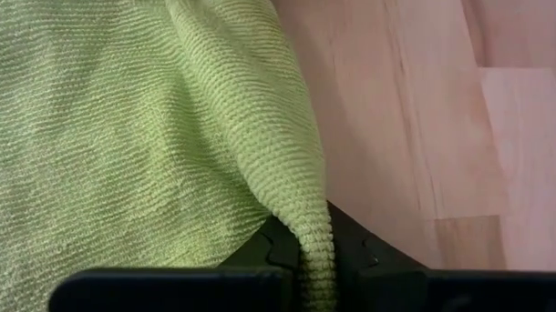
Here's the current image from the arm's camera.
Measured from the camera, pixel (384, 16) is 5 inches away.
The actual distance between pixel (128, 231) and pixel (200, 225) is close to 1 inch.
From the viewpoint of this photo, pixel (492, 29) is 6 inches away.
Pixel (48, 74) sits 4 inches from the camera.
